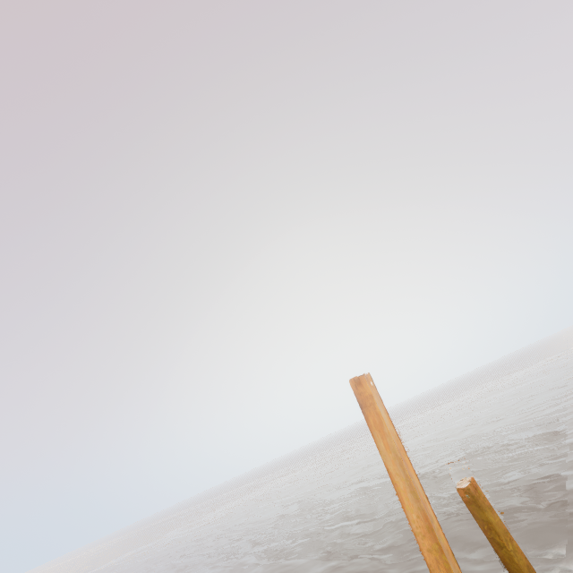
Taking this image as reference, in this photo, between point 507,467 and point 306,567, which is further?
point 507,467

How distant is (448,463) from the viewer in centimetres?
2306

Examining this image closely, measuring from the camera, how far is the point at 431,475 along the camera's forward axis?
2180 cm

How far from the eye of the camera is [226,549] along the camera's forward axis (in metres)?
27.8

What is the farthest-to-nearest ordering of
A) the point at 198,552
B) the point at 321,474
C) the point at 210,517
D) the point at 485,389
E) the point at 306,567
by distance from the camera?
the point at 485,389
the point at 210,517
the point at 321,474
the point at 198,552
the point at 306,567

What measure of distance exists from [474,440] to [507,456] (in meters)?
9.24

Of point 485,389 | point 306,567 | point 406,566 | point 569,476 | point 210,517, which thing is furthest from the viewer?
point 485,389

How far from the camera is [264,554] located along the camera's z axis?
20.9 meters

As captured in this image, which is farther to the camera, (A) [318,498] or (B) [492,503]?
(A) [318,498]

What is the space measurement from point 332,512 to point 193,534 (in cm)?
3785

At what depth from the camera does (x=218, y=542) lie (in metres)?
32.7

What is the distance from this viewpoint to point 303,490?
4244 centimetres

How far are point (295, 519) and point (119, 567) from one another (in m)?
45.2

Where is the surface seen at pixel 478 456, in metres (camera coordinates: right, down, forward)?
(14.33, 12.66, 21.38)

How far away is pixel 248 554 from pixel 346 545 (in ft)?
37.3

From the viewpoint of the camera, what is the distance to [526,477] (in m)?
14.4

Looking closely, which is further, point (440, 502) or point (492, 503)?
point (440, 502)

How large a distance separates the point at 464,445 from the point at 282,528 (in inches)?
719

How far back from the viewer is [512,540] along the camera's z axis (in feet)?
21.0

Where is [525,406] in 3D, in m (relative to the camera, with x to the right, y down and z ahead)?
(26.32, 13.19, 31.61)

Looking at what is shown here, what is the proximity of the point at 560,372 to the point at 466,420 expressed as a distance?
61.5ft

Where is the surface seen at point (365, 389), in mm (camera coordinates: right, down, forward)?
(1320, 1723, 4773)

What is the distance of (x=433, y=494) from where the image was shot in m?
17.8
